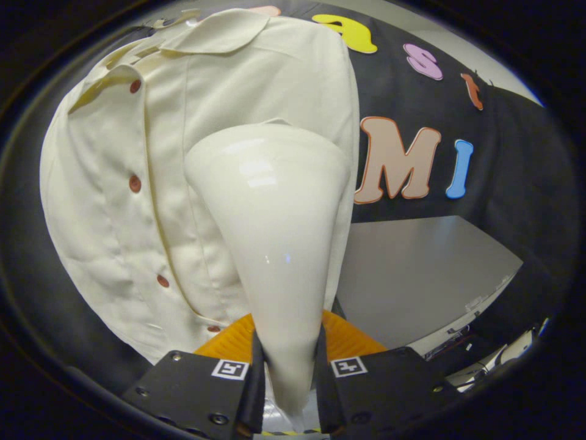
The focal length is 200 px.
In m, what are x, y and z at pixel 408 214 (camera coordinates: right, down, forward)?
(0.423, -0.024, 0.633)

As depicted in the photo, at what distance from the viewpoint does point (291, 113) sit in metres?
0.123

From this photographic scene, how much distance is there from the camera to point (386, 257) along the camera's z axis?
31.6 cm

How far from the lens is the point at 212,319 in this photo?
0.173 m

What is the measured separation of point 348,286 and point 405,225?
26.4cm

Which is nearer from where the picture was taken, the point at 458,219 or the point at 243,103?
the point at 243,103

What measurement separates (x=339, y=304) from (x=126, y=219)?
0.263 meters

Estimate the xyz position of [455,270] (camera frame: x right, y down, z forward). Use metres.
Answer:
(0.303, 0.105, 0.259)

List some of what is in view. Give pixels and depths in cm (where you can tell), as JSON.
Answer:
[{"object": "garment steamer", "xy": [272, 233]}, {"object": "grey table", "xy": [422, 275], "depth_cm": 26.2}, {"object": "cream shirt", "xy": [111, 184]}]

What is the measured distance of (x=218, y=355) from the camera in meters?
0.070

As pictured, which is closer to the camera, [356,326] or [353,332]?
[353,332]

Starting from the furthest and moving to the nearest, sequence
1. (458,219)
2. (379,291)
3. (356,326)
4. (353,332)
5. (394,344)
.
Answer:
1. (458,219)
2. (379,291)
3. (356,326)
4. (394,344)
5. (353,332)

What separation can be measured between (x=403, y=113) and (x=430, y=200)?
380 mm

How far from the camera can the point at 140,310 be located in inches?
6.13

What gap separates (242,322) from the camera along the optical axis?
11.4 centimetres

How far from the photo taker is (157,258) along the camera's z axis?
13.8cm

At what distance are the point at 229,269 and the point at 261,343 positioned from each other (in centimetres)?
7.6

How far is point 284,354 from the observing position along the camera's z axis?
0.088 m
